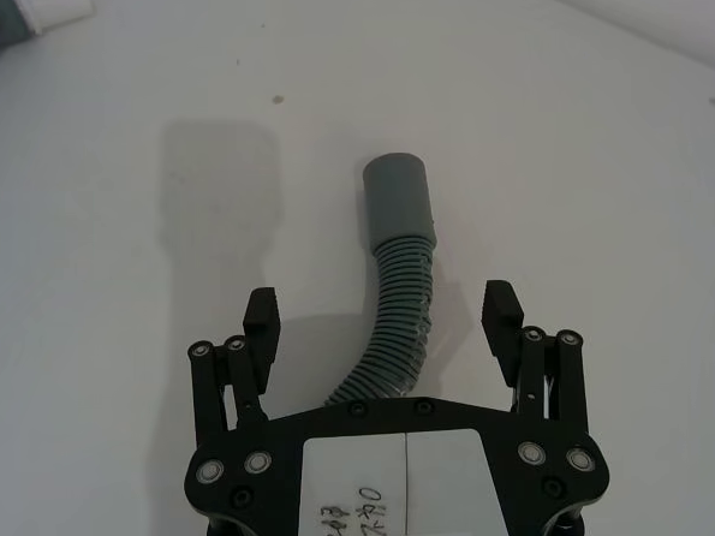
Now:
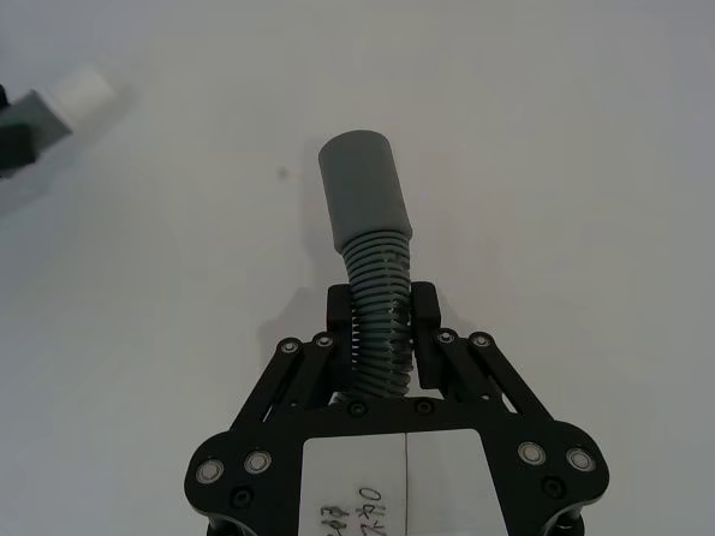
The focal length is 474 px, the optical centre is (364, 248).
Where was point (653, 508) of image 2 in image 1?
hidden
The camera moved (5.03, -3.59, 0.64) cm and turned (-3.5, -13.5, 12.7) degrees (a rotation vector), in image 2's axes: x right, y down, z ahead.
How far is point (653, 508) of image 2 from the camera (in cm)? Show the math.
Same point in image 1: hidden, so can't triangulate
Estimated depth ≈ 15.6 cm
